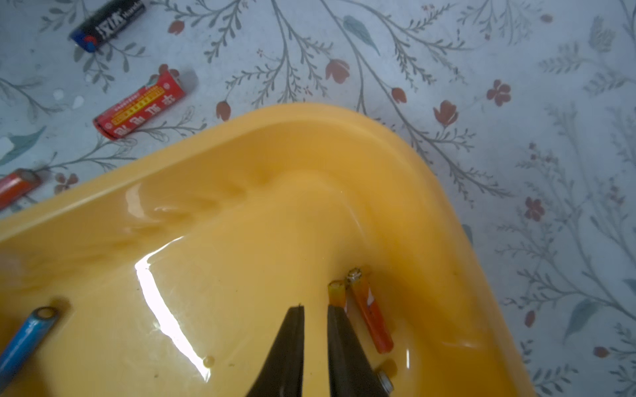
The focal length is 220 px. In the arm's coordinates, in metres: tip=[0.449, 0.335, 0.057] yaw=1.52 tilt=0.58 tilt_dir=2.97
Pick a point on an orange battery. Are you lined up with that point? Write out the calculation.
Orange battery: at (358, 280)
Going straight down, the gripper lands at: (311, 294)
Error right in the image ≈ 0.025 m
Error up in the image ≈ 0.010 m
Image right, in the arm's axes = (cos(yaw), sin(yaw)) = (cos(1.52), sin(1.52)) = (0.051, 0.999)
Image up, in the arm's axes = (-sin(yaw), cos(yaw)) = (-0.999, 0.051)
Move = error right × image right + error up × image up = 0.025 × (0.051, 0.999) + 0.010 × (-0.999, 0.051) = (-0.009, 0.025) m
New position = tip + move = (0.449, 0.335) + (-0.009, 0.025) = (0.440, 0.360) m
Distance to move = √((-0.009)² + 0.025²) = 0.027 m
Lined up (within 0.02 m)? 0.027 ≥ 0.02, so no
